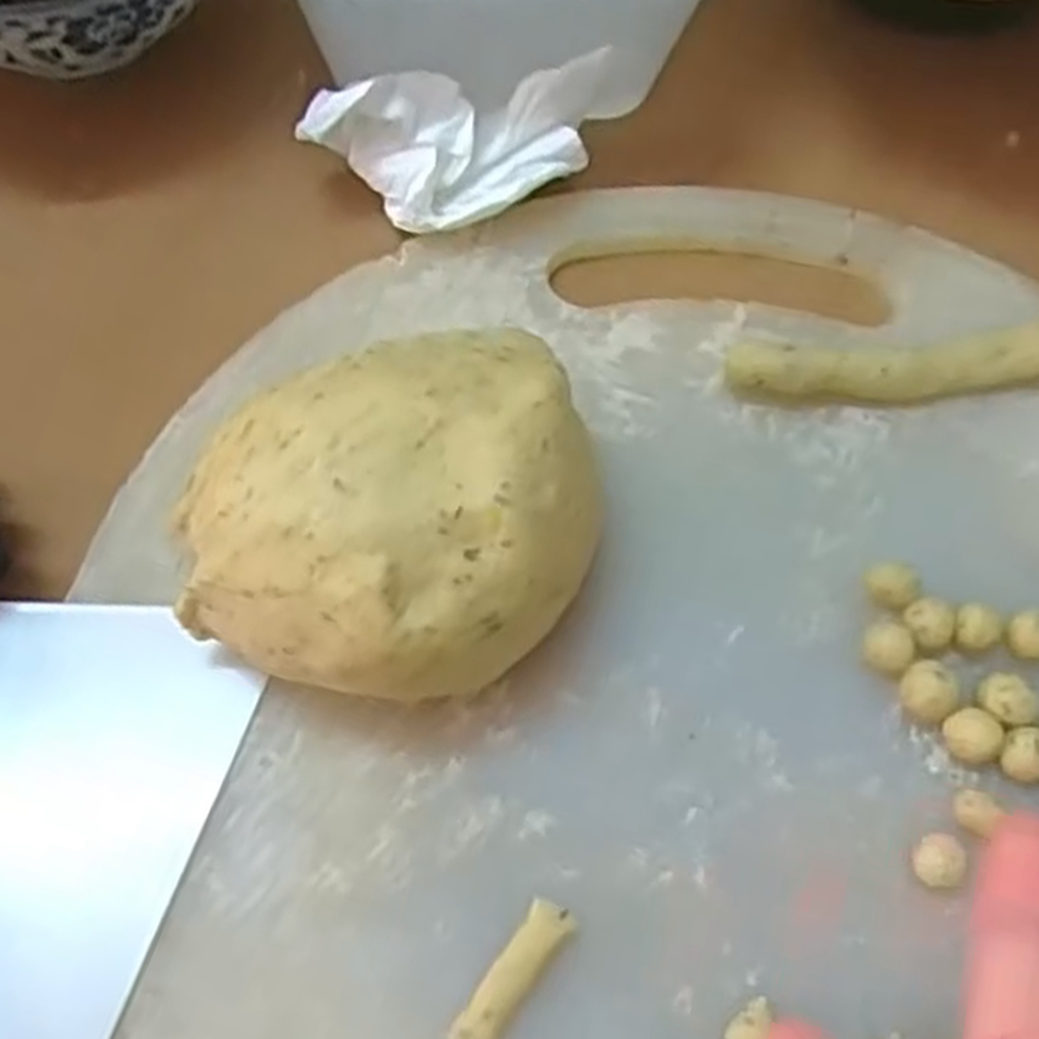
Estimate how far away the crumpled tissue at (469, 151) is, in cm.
33.9
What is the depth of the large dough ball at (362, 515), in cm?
26.5
